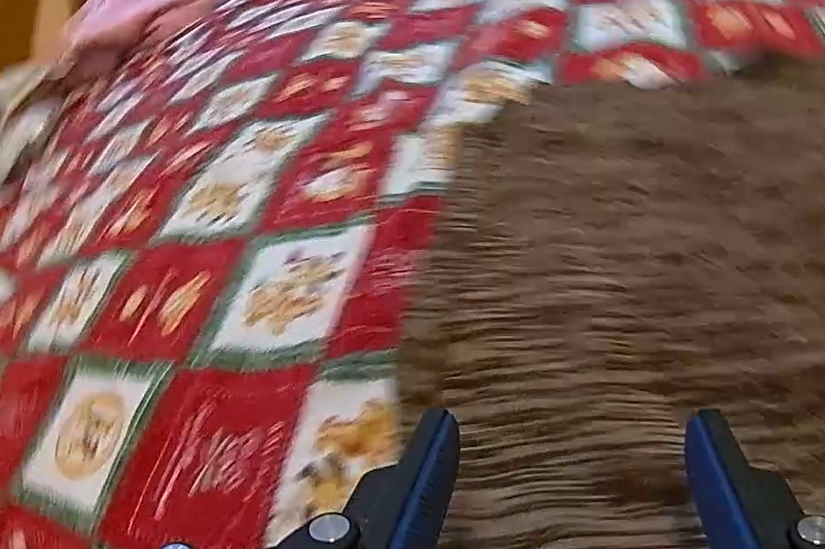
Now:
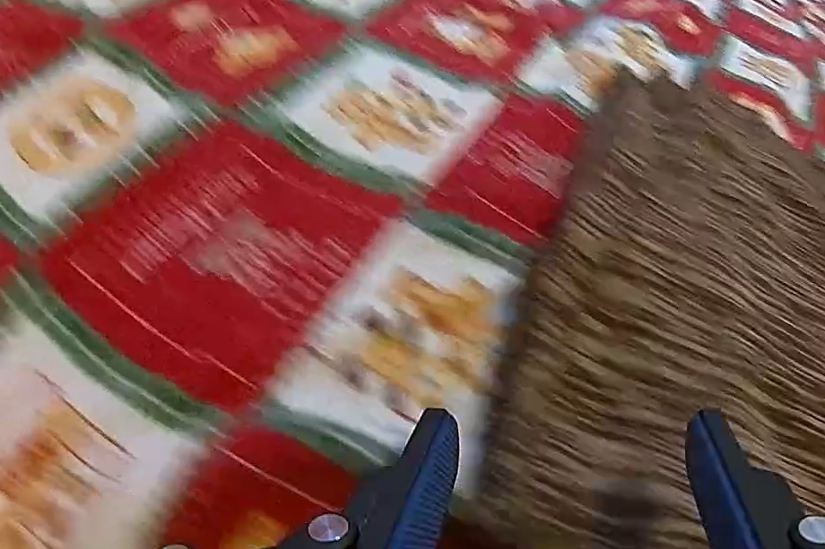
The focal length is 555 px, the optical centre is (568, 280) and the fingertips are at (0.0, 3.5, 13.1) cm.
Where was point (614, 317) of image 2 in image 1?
[466, 378]
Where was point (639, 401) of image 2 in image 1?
[516, 440]
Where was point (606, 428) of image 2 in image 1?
[494, 478]
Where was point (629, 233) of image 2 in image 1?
[459, 297]
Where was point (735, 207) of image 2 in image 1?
[589, 194]
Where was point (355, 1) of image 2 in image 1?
[243, 208]
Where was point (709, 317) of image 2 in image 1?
[560, 330]
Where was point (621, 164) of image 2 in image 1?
[451, 230]
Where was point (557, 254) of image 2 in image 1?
[410, 349]
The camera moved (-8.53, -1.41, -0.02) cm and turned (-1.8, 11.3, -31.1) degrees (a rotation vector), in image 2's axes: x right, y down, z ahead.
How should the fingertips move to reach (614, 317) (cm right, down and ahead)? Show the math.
In image 1: (466, 378)
Lens distortion: small
Corrected for the turn = (466, 378) rotated by (1.8, -11.3, 31.1) degrees = (318, 266)
Shift in x = 318 - 614 = -296 px
Pixels from centre = 318 - 568 = -250 px
Depth = (focal length * move right - pixels from centre * move ahead) / shift = (555 * (-8.53) - (-250) * (-0.02)) / (-296) = (-4734.15 - 5) / (-296) = -4739.15 / (-296) = 16.0 cm
Right of the camera = (x - centre x) * depth / focal length = (614 - 568) * 16.0 / 555 = 1.3 cm
Down from the camera = (y - centre y) * depth / focal length = (317 - 280) * 16.0 / 555 = 1.1 cm
From the fingertips = (right, down, depth) - fingertips = (1.3, 1.1, 16.0) - (0.0, 3.5, 13.1) = (1.3, -2.4, 2.9) cm
Between the fingers? no
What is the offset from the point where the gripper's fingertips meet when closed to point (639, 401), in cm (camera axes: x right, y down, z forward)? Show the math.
In image 1: (516, 440)
Lens distortion: small
Corrected for the turn = (516, 440) rotated by (1.8, -11.3, 31.1) degrees = (333, 348)
Shift in x = 333 - 639 = -306 px
Pixels from centre = 333 - 568 = -235 px
Depth = (focal length * move right - pixels from centre * move ahead) / shift = (555 * (-8.53) - (-235) * (-0.02)) / (-306) = (-4734.15 - 4.7) / (-306) = -4738.85 / (-306) = 15.5 cm
Right of the camera = (x - centre x) * depth / focal length = (639 - 568) * 15.5 / 555 = 2.0 cm
Down from the camera = (y - centre y) * depth / focal length = (401 - 280) * 15.5 / 555 = 3.4 cm
From the fingertips = (right, down, depth) - fingertips = (2.0, 3.4, 15.5) - (0.0, 3.5, 13.1) = (2.0, -0.1, 2.4) cm
Between the fingers? no
